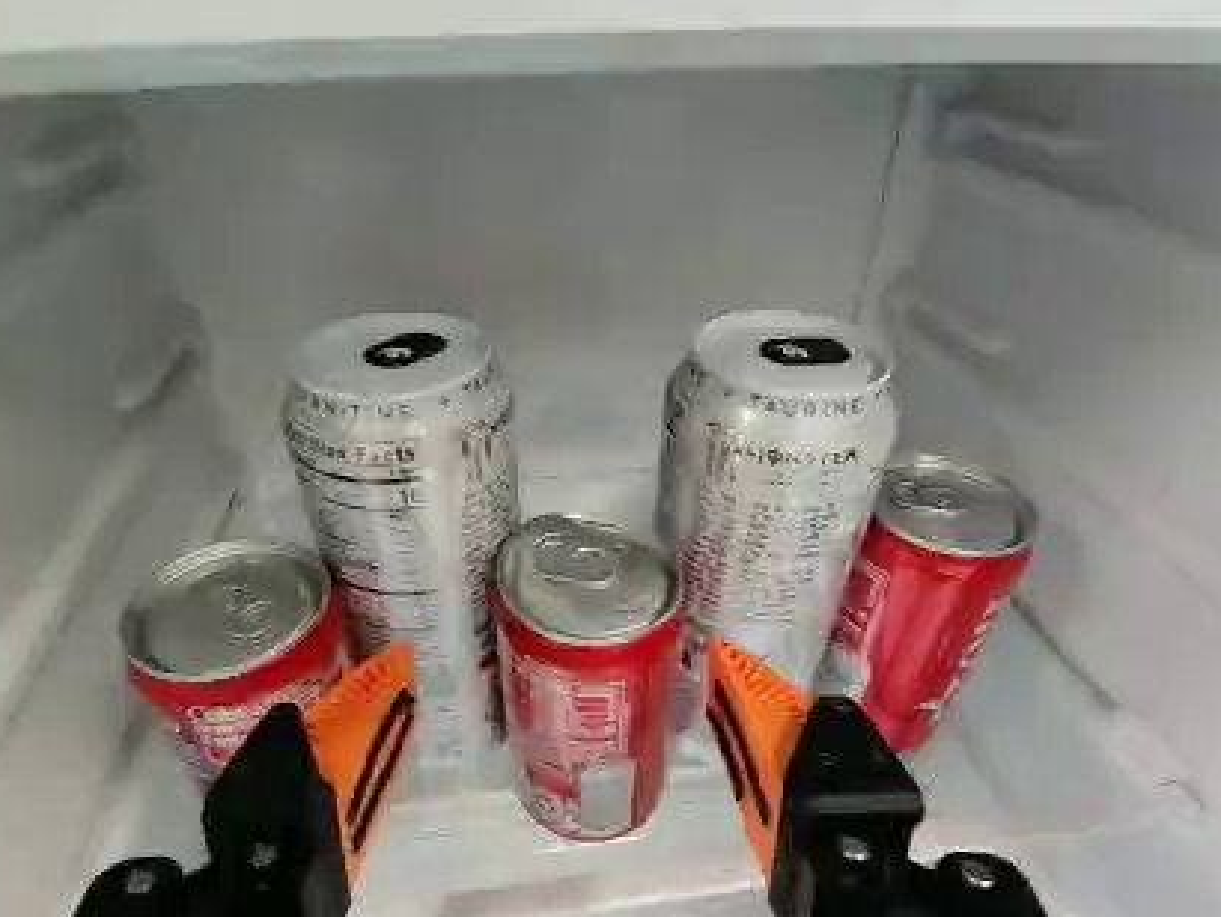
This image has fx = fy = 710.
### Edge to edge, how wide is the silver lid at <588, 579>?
5.0 centimeters

